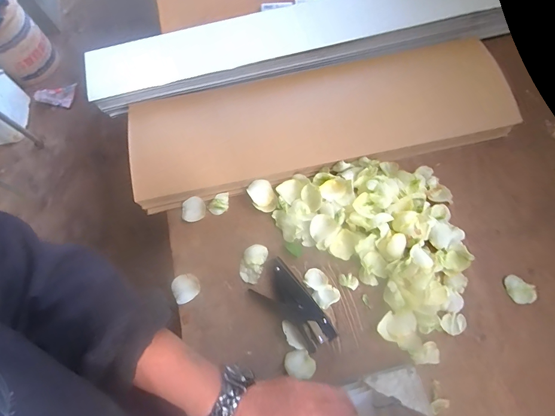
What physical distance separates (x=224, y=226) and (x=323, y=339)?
255mm

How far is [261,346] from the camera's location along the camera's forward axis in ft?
1.743

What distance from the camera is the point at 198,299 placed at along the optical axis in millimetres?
560

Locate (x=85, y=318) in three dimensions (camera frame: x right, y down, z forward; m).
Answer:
(-0.164, 0.094, 0.286)

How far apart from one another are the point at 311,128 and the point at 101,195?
1199 millimetres

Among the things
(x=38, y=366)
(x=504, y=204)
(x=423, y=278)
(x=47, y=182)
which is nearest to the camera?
(x=38, y=366)

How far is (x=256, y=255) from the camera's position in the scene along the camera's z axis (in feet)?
1.881

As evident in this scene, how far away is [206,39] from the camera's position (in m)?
0.666

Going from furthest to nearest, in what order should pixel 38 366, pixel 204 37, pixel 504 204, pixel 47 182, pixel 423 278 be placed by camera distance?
pixel 47 182 > pixel 204 37 > pixel 504 204 > pixel 423 278 > pixel 38 366

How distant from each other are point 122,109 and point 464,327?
72.8cm

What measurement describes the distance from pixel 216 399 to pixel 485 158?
0.610 meters

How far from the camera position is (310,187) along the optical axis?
1.928ft

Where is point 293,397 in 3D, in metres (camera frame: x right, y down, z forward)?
(0.017, 0.193, 0.340)

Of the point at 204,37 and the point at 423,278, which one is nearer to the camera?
the point at 423,278

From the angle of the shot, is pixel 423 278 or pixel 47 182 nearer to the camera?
pixel 423 278

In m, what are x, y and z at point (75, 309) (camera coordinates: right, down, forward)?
(-0.174, 0.088, 0.287)

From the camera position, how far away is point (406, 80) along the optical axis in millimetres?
619

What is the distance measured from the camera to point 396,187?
0.578m

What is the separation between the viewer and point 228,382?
33.6cm

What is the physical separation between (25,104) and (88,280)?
1714 mm

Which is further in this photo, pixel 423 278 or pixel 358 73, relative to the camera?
pixel 358 73

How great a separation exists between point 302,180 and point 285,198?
1.81 inches

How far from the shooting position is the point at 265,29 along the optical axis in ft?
2.267
